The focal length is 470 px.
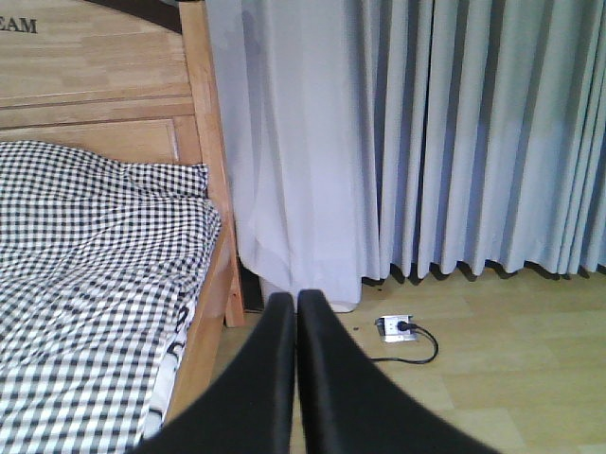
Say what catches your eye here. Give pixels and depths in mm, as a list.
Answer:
- bed post (204,142): 1298 mm

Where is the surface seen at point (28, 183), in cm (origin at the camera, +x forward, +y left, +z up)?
(113.2, 63.2, 5.2)

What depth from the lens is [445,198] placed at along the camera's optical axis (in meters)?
1.61

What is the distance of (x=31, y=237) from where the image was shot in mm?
1080

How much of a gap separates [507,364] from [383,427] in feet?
4.82

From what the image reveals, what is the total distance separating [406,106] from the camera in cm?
149.9

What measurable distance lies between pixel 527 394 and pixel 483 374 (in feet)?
0.38

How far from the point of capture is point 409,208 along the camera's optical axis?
159.1 centimetres

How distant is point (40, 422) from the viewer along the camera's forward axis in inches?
22.14

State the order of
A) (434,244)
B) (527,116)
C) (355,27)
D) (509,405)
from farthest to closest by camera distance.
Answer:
(434,244) > (527,116) > (355,27) > (509,405)

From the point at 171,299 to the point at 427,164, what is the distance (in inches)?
39.58

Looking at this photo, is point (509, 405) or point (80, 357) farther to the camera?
point (509, 405)

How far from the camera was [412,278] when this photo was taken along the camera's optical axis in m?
1.75

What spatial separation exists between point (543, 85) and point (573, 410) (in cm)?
92.6

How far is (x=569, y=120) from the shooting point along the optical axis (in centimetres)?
150.1

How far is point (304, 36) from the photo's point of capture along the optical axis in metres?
1.33

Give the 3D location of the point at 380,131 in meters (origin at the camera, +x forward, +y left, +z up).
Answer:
(1.500, -0.279, 0.236)

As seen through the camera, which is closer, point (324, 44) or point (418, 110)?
point (324, 44)
